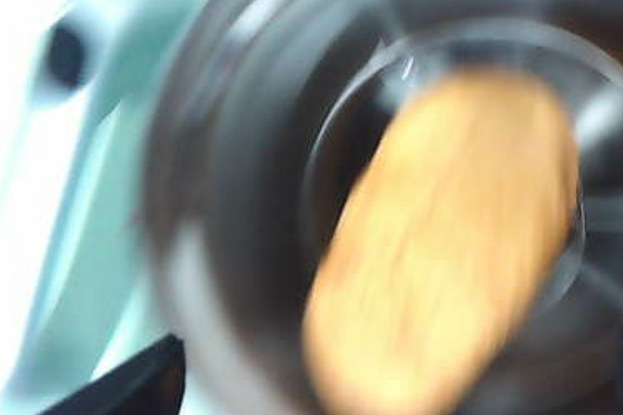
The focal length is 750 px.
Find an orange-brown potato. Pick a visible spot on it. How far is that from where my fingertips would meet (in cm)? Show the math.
Where the fingertips would meet: pixel (405, 357), depth ≈ 12.3 cm
Orange-brown potato: pixel (455, 220), depth ≈ 17.4 cm
Forward = object depth − fingertip depth = 17.4 − 12.3 = 5.1 cm
Right of the fingertips ≈ 1.2 cm
Down from the fingertips ≈ -2.0 cm
Total distance = √(forward² + right² + down²) = √(5.1² + 1.2² + (-2.0)²) = 5.6 cm
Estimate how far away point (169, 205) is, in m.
0.187
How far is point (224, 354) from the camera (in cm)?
19.3
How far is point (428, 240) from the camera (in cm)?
17.5
